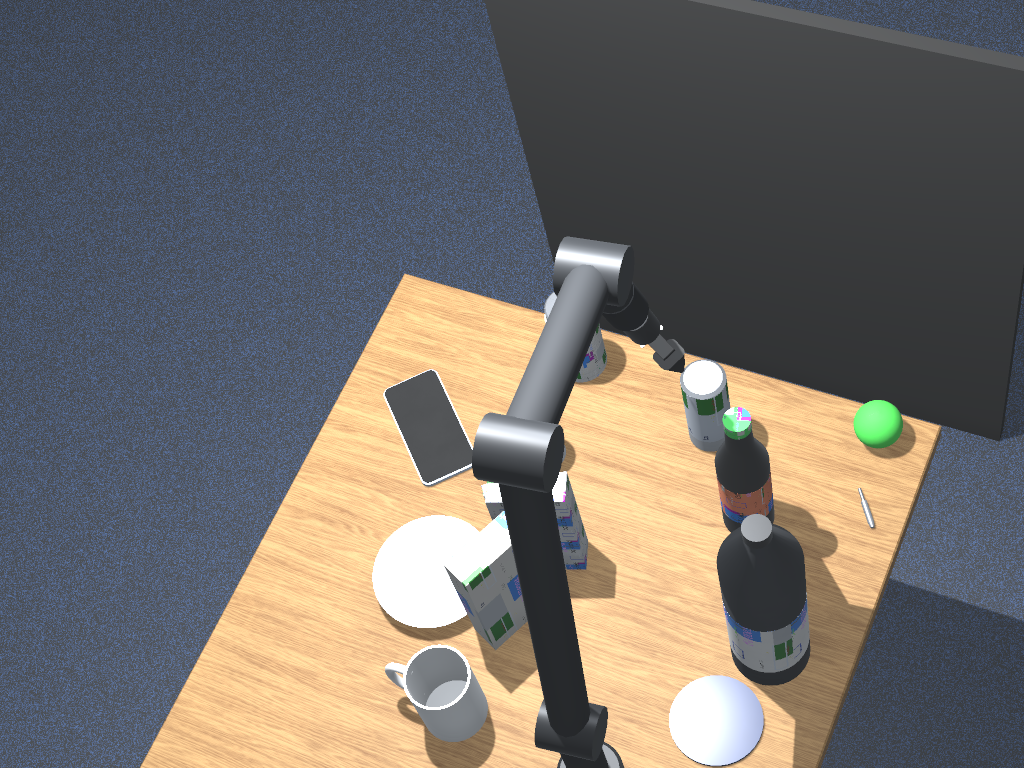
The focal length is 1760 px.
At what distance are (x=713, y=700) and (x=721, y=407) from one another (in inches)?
13.11

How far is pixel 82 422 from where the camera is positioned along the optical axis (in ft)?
10.086

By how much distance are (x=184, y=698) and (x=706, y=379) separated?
0.713 m

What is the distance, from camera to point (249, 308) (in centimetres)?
313.8

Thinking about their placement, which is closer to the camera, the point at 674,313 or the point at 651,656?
the point at 651,656

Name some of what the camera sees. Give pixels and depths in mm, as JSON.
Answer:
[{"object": "box", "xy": [489, 583], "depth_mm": 1909}, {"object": "mug", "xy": [440, 687], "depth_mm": 2012}]

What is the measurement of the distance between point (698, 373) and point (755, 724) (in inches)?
15.64

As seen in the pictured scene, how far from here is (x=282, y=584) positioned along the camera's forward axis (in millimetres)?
2118

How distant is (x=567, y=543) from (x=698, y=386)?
232 millimetres

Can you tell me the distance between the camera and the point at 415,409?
220.1cm

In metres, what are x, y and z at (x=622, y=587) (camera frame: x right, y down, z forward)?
(0.128, 0.236, 2.041)

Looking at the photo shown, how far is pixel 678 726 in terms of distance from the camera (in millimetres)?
1941

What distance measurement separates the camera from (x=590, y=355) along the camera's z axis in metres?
2.138

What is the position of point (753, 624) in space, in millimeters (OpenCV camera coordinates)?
(248, 247, 1807)

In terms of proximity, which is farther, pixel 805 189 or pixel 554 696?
pixel 805 189

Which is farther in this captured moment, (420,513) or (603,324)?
(603,324)

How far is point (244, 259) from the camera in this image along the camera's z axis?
319.6 centimetres

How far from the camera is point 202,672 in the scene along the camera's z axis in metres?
2.077
